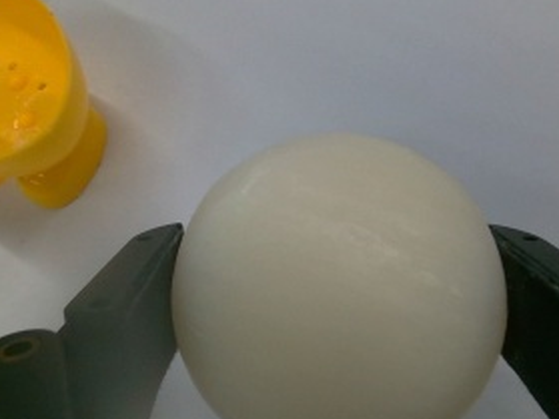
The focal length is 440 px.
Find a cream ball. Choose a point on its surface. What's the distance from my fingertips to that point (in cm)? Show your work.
Where the fingertips would meet: pixel (328, 249), depth: about 11.2 cm
Cream ball: pixel (339, 295), depth: about 6.9 cm
Ahead = object depth - fingertip depth = 6.9 - 11.2 = -4.3 cm
Right of the fingertips: about -0.2 cm
Down from the fingertips: about 0.5 cm
Distance = sqrt(ahead^2 + right^2 + down^2) = sqrt((-4.3)^2 + (-0.2)^2 + 0.5^2) = 4.3 cm
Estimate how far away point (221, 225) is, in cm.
7.4
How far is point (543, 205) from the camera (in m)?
0.17
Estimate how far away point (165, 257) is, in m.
0.08
